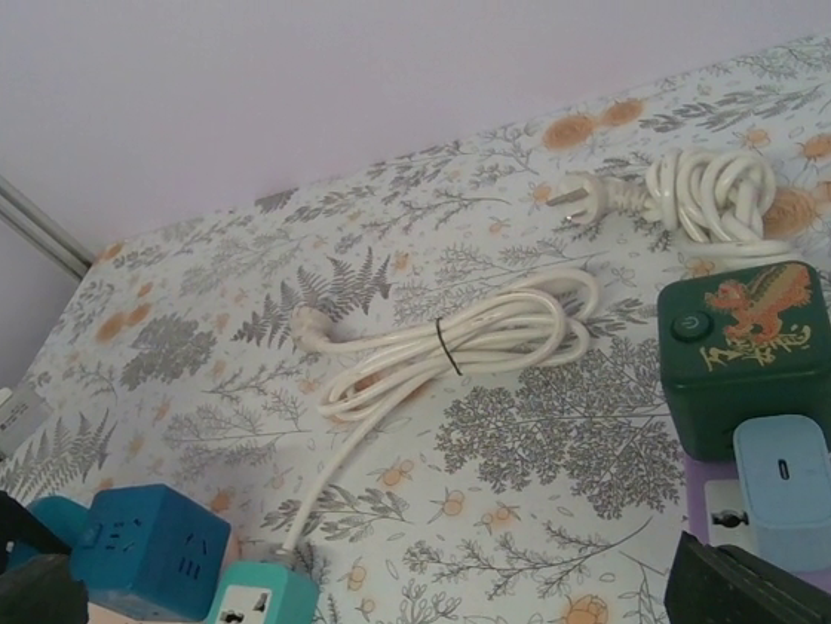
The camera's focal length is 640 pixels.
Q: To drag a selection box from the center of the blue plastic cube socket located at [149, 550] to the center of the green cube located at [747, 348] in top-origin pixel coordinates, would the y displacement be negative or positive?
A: negative
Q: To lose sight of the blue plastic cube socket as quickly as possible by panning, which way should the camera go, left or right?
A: right
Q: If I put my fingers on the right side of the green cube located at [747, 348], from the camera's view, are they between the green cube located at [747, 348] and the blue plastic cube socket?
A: no
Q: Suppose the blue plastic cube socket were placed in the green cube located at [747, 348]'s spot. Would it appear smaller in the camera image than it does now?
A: no
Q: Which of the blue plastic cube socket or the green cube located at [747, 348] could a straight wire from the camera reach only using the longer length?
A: the blue plastic cube socket
